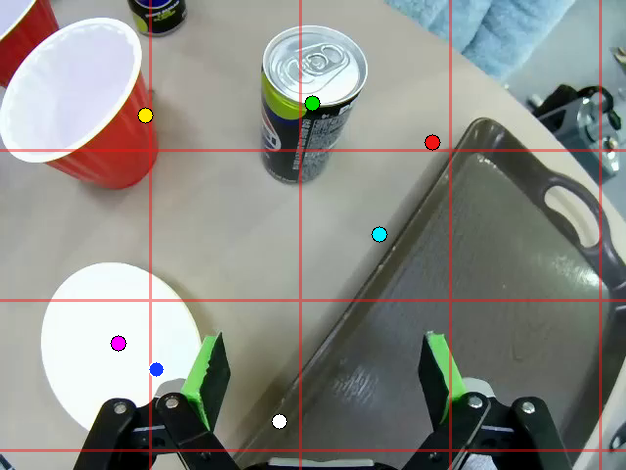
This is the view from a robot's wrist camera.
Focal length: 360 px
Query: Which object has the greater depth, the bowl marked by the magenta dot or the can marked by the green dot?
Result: The bowl
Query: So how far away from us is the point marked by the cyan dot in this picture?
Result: Approx. 0.266 metres
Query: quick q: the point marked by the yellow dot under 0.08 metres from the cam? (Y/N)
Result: N
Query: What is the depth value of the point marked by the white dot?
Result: Approx. 0.227 metres
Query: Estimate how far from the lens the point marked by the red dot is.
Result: Approx. 0.286 metres
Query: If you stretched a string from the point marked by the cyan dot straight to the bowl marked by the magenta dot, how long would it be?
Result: Approx. 0.196 metres
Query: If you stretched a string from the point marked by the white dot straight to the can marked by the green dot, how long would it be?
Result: Approx. 0.204 metres
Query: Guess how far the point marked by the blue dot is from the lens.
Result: Approx. 0.187 metres
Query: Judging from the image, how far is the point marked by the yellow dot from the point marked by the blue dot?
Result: Approx. 0.156 metres
